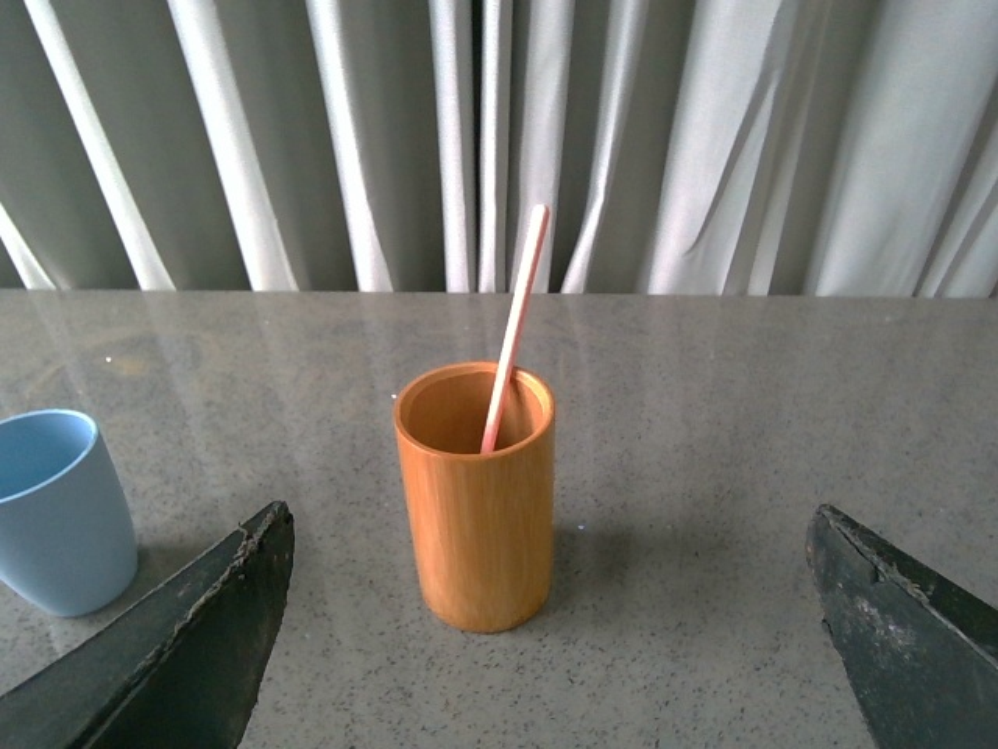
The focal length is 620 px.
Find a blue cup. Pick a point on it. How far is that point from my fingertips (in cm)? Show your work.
Where the fingertips would meet: pixel (547, 520), depth ≈ 10.0 cm
Blue cup: pixel (67, 534), depth ≈ 32.0 cm
Forward = object depth - fingertip depth = 32.0 - 10.0 = 22.0 cm
Right of the fingertips ≈ -23.3 cm
Down from the fingertips ≈ 5.8 cm
Straight-line distance = √(forward² + right² + down²) = √(22.0² + (-23.3)² + 5.8²) = 32.6 cm
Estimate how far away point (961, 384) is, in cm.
53.6
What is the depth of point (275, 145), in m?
0.636
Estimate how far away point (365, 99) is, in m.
0.598
